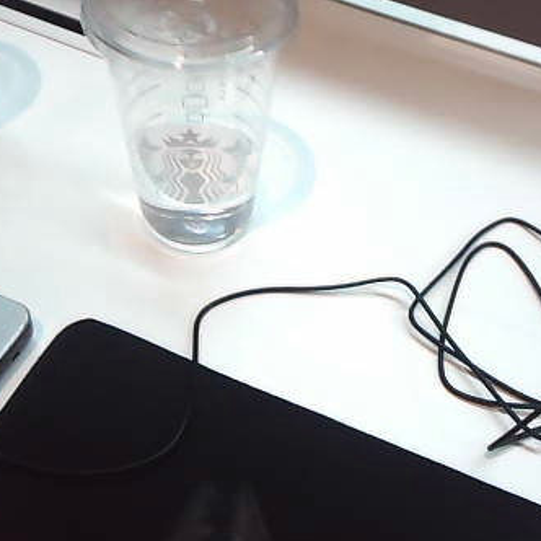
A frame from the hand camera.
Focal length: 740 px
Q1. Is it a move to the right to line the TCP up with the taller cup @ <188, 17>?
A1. nope

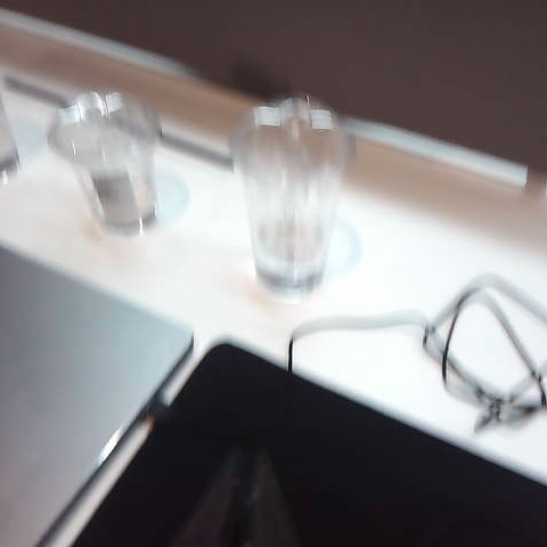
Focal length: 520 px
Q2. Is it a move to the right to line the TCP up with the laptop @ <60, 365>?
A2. nope

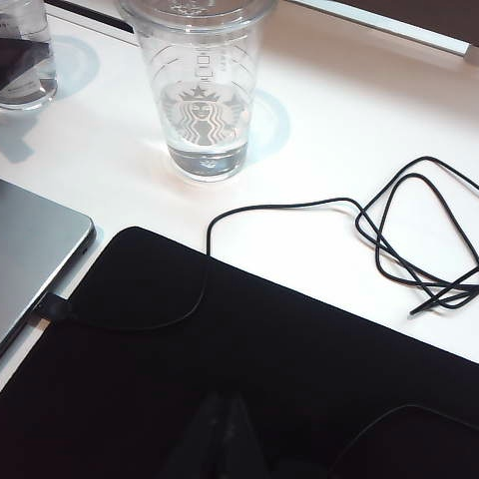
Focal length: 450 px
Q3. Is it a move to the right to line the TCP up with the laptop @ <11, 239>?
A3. nope

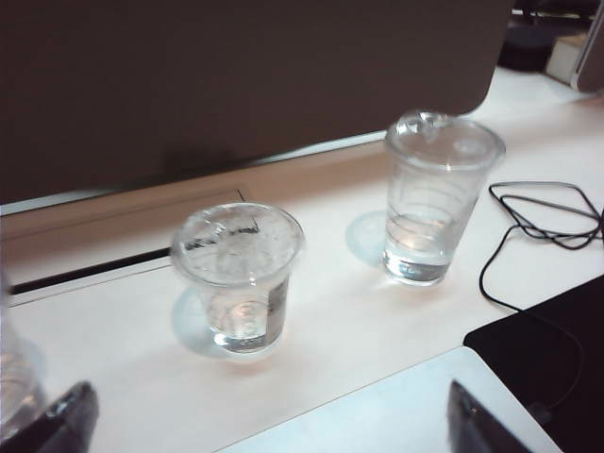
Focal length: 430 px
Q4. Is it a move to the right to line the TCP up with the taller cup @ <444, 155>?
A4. yep

